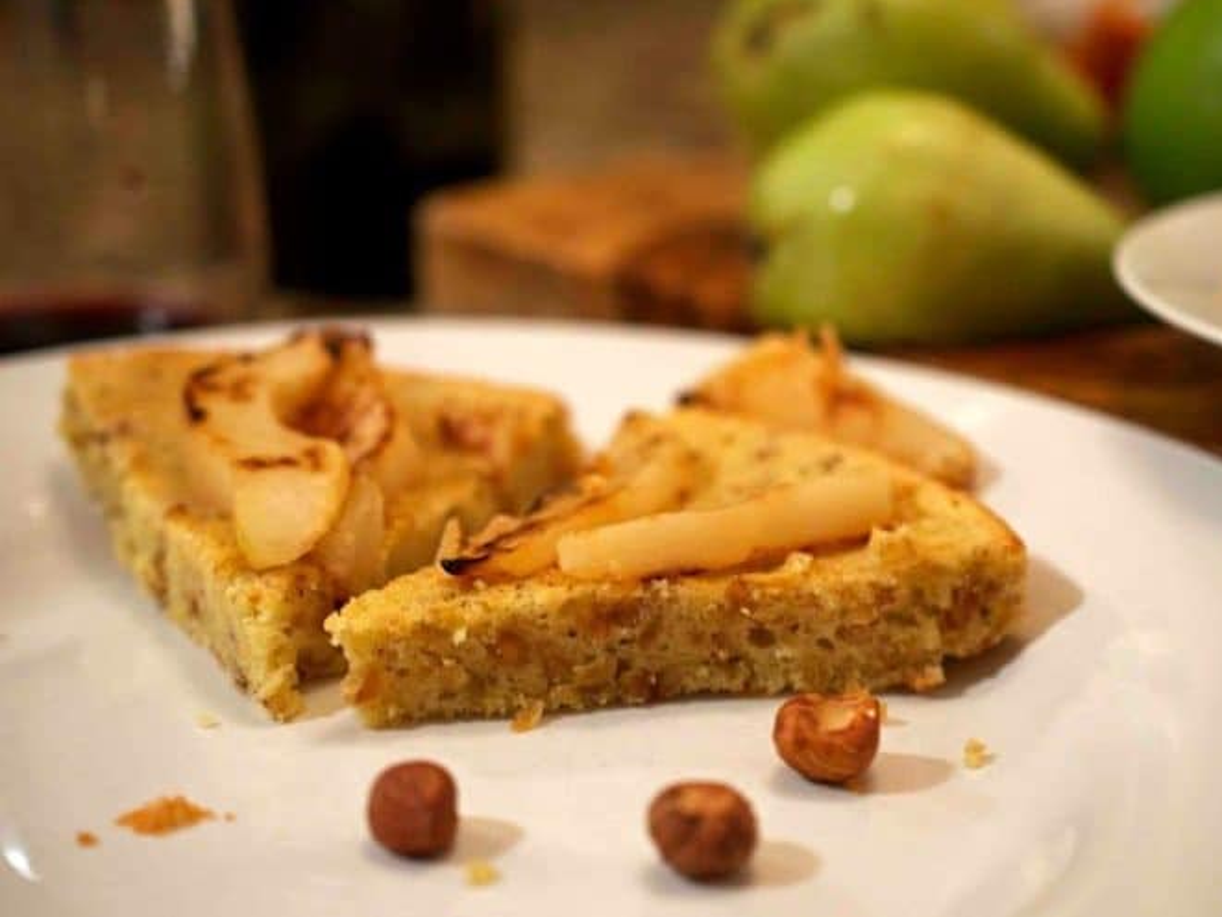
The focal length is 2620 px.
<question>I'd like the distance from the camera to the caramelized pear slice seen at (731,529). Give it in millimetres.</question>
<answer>Approximately 412 millimetres.</answer>
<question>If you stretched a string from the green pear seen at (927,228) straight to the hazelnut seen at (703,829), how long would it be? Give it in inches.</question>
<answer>Approximately 9.7 inches.</answer>
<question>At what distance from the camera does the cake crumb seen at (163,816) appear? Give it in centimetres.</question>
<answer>Approximately 37.7 centimetres.</answer>
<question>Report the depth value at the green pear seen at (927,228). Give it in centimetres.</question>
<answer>Approximately 57.5 centimetres.</answer>
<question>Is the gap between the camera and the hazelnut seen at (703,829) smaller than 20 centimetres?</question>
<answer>No.</answer>
